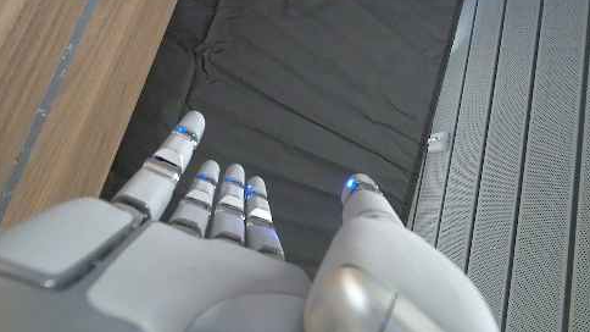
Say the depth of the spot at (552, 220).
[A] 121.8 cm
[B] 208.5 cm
A

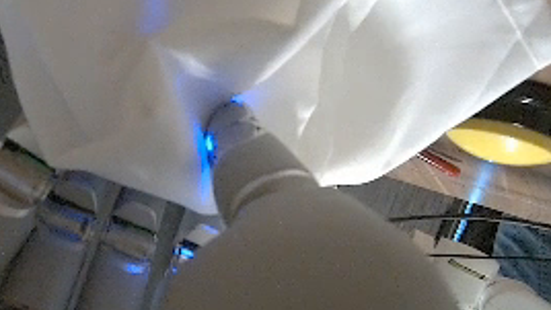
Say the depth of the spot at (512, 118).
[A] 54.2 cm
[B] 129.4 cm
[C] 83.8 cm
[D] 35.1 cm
D

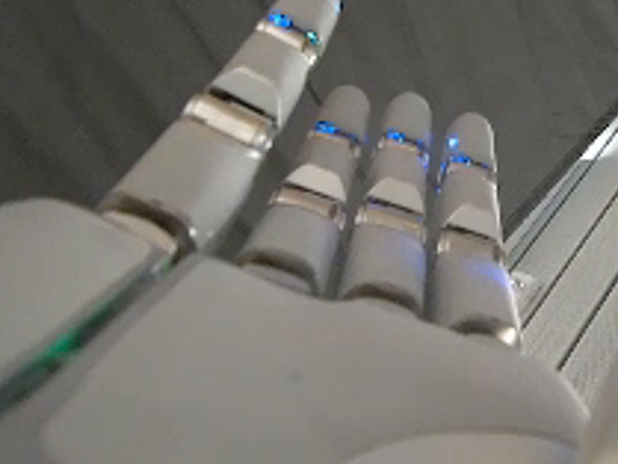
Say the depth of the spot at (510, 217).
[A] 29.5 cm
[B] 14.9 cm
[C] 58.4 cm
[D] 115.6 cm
D

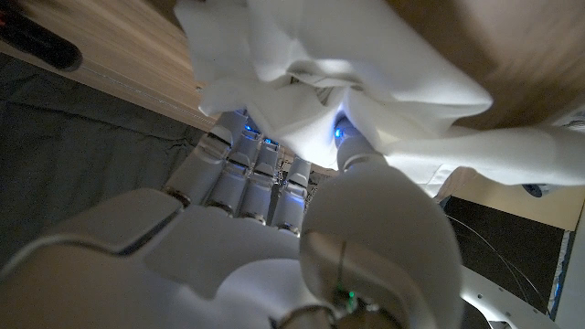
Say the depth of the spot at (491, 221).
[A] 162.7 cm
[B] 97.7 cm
A

